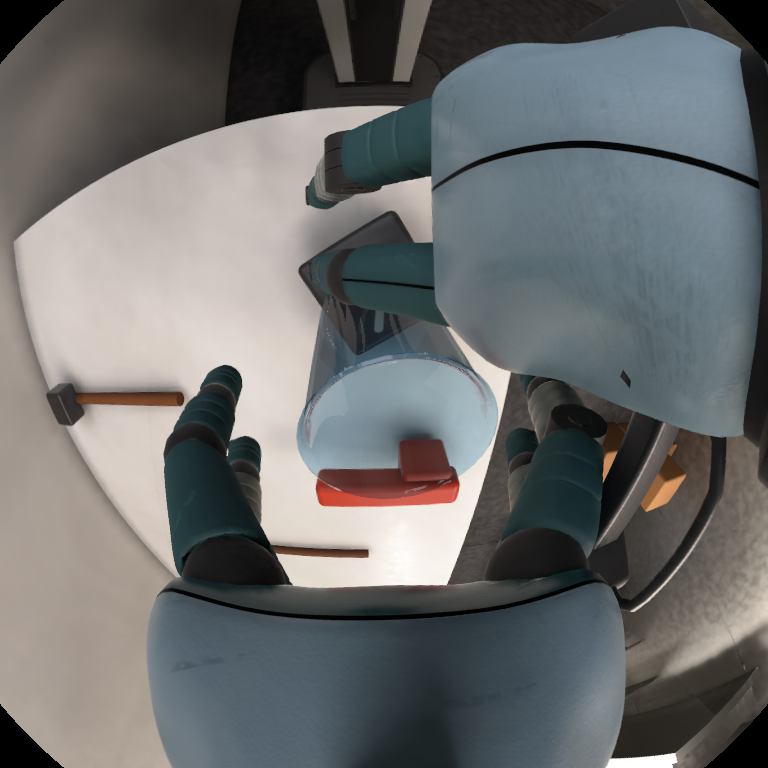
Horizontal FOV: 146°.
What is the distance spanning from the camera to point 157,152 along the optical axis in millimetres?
180

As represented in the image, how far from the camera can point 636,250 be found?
1.7 centimetres

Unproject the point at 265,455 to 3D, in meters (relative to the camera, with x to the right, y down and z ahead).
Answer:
(-0.153, 0.093, 0.363)

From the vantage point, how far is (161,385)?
30.9cm

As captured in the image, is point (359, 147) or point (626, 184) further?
point (359, 147)

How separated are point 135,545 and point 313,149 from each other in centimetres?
85.6

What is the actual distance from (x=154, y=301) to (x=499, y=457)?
169.5cm

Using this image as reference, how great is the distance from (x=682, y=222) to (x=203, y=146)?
34.0 centimetres

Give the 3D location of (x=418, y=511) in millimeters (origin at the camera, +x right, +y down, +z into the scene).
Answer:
(52, 191, 423)

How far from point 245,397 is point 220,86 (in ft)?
4.279

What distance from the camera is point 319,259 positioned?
107 millimetres

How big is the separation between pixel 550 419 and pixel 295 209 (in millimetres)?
260

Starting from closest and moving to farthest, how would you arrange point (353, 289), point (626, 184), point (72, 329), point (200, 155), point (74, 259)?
point (626, 184) < point (353, 289) < point (200, 155) < point (74, 259) < point (72, 329)

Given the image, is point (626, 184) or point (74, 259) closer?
point (626, 184)

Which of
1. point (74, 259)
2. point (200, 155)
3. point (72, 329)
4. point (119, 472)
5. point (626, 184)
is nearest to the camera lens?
point (626, 184)

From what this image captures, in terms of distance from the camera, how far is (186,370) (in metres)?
0.301

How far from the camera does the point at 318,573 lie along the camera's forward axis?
52.4cm

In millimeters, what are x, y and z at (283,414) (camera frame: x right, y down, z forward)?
(-116, 35, 333)

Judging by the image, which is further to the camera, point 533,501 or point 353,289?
point 353,289

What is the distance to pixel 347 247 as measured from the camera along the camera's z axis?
20.7 cm

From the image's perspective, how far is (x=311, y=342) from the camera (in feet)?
0.960

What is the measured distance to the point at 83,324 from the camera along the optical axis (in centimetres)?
25.9

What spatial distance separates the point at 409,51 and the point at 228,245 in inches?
28.50
